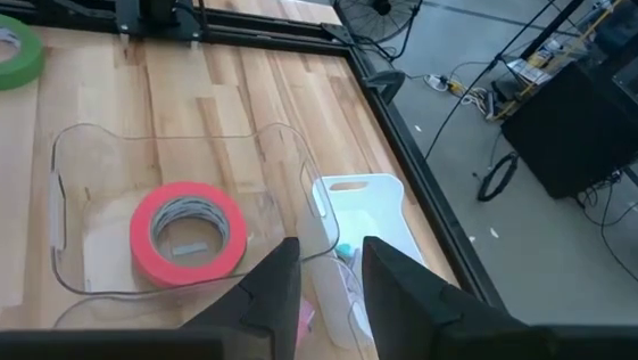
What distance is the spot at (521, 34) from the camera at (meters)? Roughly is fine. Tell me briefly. I'd say 3.7m.
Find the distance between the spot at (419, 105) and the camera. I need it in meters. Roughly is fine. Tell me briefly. Close to 2.5m.
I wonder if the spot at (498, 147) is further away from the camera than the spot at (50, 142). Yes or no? yes
